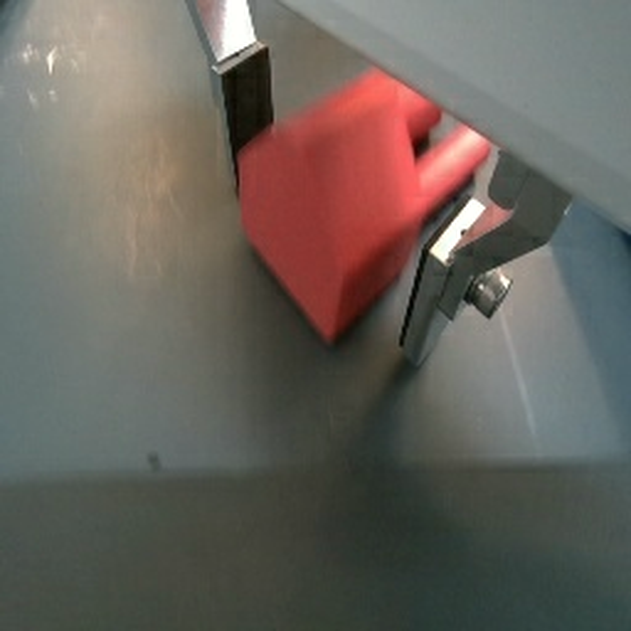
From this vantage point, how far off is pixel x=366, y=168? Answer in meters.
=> 0.116 m
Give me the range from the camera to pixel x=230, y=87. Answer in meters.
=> 0.140 m
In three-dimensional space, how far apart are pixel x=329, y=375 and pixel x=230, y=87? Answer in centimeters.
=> 8.6 cm
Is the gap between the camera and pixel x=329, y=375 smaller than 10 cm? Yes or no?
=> no
